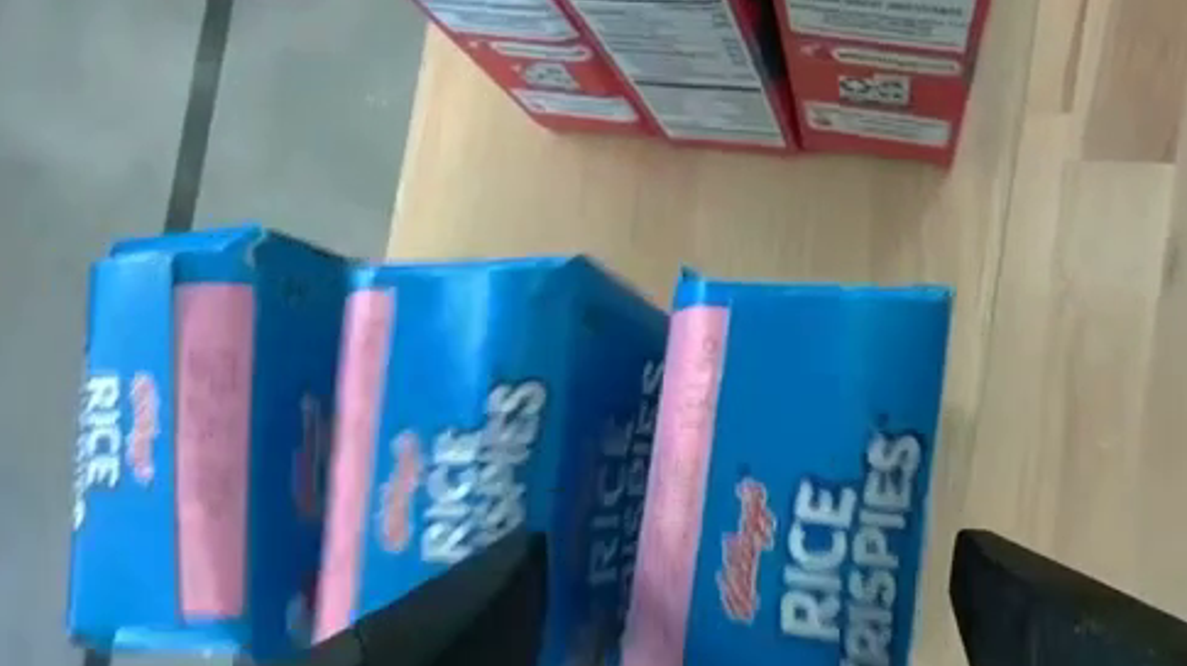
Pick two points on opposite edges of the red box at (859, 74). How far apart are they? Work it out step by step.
Real size ≈ 4.0 cm
Endpoints: (791, 74), (970, 74)
Size in the image = 970 − 791 = 179 px
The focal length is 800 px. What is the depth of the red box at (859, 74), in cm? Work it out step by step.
Depth = focal length × real size ÷ size in the image = 800 × 4.0 ÷ 179 = 17.9 cm
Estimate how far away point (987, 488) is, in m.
0.348
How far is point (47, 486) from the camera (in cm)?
162.7
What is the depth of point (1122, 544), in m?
0.331
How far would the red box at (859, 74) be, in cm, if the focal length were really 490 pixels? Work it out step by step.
Depth = focal length × real size ÷ size in the image = 490 × 4.0 ÷ 179 = 10.9 cm
